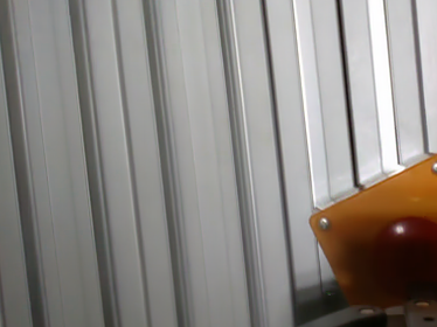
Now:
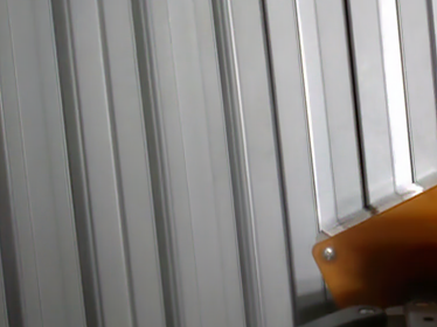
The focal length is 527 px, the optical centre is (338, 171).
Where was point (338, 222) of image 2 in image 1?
[330, 199]
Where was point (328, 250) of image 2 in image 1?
[324, 220]
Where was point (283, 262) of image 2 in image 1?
[280, 235]
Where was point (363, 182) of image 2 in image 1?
[354, 164]
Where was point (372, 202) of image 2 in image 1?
[361, 181]
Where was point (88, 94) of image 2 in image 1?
[101, 81]
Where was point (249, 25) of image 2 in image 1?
[250, 19]
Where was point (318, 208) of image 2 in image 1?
[312, 188]
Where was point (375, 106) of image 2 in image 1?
[365, 94]
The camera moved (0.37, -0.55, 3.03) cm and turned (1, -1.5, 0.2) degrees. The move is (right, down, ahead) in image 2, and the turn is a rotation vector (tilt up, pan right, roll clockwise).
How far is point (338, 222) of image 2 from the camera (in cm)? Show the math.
In image 1: (330, 199)
Lens distortion: small
Corrected for the turn = (330, 199) rotated by (-1, 1.5, -0.2) degrees = (344, 208)
Shift in y = 208 - 222 = -14 px
Pixels from centre = 208 - 171 = 37 px
Depth = (focal length * move down - pixels from centre * move ahead) / shift = (527 * (-0.55) - 37 * 3.03) / (-14) = (-289.85 - 112.11) / (-14) = -401.96 / (-14) = 28.7 cm
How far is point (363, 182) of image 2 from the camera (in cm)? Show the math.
In image 1: (354, 164)
Lens distortion: small
Corrected for the turn = (354, 164) rotated by (-1, 1.5, -0.2) degrees = (368, 173)
Shift in y = 173 - 182 = -9 px, too small to triangulate
Depth ≈ 29.4 cm
